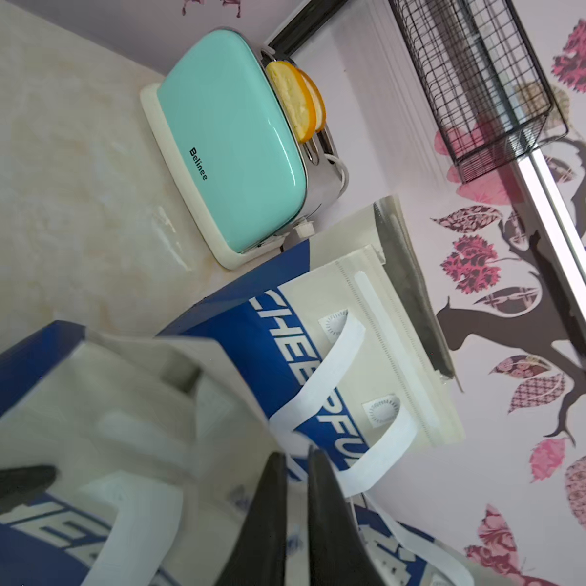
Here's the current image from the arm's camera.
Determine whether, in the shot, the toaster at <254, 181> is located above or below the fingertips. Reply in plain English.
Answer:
In the shot, the toaster at <254, 181> is above the fingertips.
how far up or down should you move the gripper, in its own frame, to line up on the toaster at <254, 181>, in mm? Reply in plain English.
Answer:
Jog 5 mm up.
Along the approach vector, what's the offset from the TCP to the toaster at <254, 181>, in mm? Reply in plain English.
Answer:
376 mm.
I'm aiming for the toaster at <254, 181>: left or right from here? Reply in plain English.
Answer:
Left, no doubt.
